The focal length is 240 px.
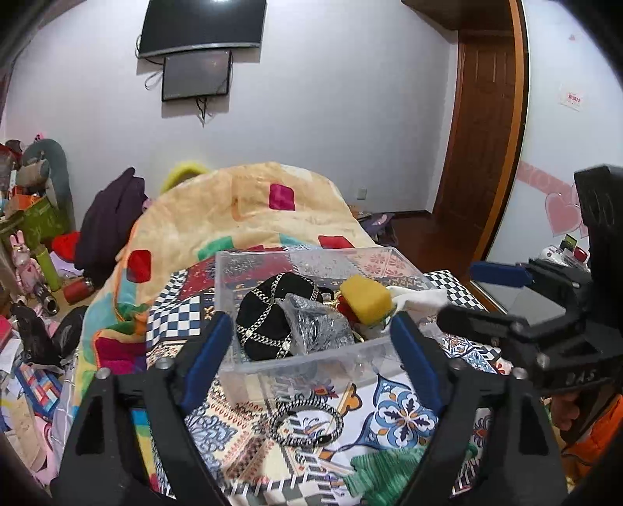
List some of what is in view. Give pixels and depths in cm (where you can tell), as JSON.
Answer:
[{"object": "wooden door", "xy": [483, 129], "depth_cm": 142.2}, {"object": "yellow sponge", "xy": [366, 298], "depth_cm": 22.7}, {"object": "white cloth", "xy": [419, 298], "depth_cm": 24.3}, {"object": "clear bag", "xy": [317, 329]}, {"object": "clear plastic bin", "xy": [312, 356]}, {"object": "black-and-white hair tie", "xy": [308, 422]}]

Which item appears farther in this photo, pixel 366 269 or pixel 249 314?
pixel 366 269

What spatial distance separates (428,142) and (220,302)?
89.50 inches

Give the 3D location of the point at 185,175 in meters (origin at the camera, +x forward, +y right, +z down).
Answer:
(1.265, -0.774, -0.467)

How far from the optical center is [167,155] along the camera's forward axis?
1.174 meters

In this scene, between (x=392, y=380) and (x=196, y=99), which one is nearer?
(x=392, y=380)

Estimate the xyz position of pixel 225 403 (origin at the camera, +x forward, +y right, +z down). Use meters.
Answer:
(0.184, -0.083, 0.145)

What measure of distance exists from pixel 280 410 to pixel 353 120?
174.7 cm

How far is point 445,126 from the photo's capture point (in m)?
1.793

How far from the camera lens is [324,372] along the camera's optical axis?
19.0cm

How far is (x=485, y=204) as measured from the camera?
1584 mm

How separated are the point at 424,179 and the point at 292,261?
7.202 ft

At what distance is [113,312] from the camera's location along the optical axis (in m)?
0.376

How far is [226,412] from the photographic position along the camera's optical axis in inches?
6.93

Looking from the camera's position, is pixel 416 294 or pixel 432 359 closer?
pixel 432 359

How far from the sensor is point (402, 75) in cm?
141.2

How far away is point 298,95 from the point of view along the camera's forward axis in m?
1.290

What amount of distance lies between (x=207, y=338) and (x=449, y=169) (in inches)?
94.48
